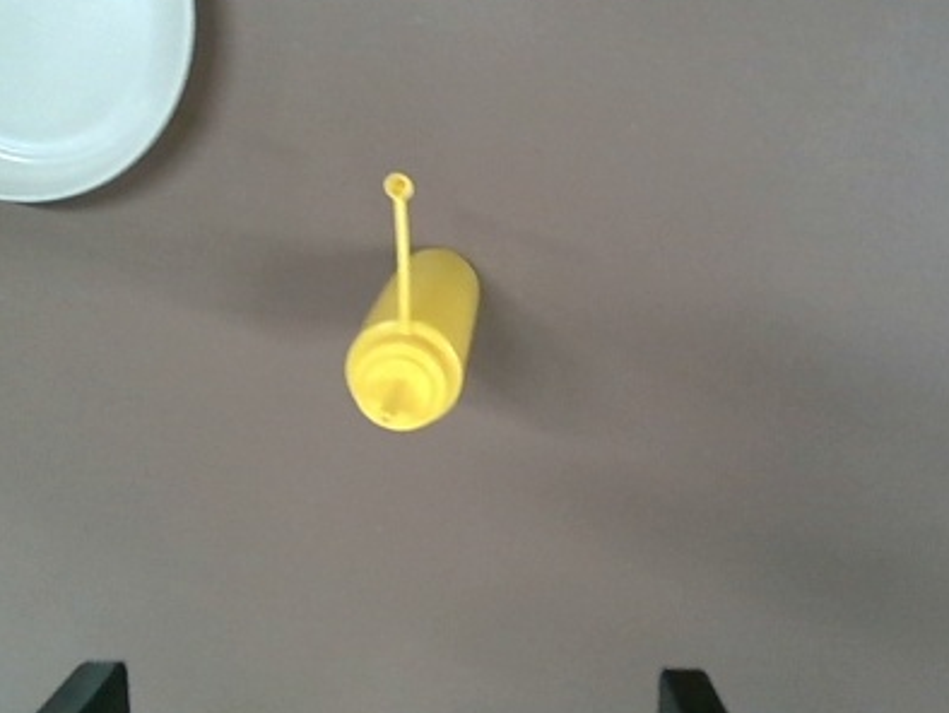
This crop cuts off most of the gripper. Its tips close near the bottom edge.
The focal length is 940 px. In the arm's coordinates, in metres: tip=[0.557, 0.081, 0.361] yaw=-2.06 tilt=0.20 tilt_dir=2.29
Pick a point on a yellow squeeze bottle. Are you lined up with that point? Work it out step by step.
Yellow squeeze bottle: pixel (405, 360)
Where the gripper would land: (484, 264)
Gap right in the picture ≈ -0.025 m
Gap up in the picture ≈ -0.006 m
Picture right, in the arm's axes = (cos(yaw), sin(yaw)) = (cos(-2.06), sin(-2.06)) = (-0.470, -0.883)
Picture up, in the arm's axes = (-sin(yaw), cos(yaw)) = (0.883, -0.470)
Move = gap right × picture right + gap up × picture up = -0.025 × (-0.470, -0.883) + (-0.006) × (0.883, -0.470) = (0.006, 0.025) m
Target = tip + move = (0.557, 0.081) + (0.006, 0.025) = (0.563, 0.106) m
Distance to move = √(0.006² + 0.025²) = 0.026 m
Lined up (within 0.02 m)? 0.026 ≥ 0.02, so no
